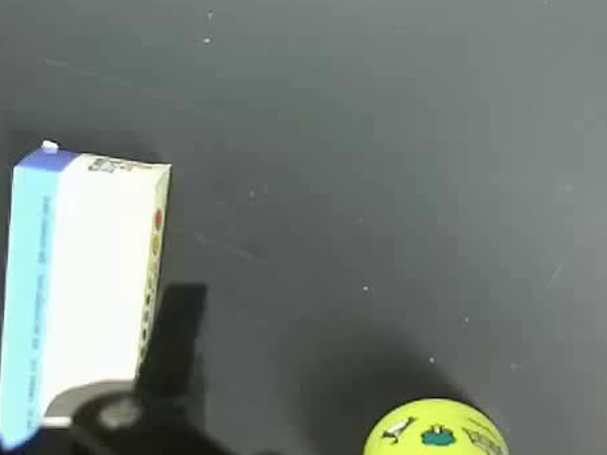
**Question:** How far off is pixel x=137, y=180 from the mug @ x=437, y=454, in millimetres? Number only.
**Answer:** 203

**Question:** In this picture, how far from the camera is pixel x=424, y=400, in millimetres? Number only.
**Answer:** 550

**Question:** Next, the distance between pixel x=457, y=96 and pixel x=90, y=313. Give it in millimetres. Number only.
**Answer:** 216

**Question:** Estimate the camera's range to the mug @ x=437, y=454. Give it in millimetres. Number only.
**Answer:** 489

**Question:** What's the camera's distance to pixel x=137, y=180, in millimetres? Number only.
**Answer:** 478

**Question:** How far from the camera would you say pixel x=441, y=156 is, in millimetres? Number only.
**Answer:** 511

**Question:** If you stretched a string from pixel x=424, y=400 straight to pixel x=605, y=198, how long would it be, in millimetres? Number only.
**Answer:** 150

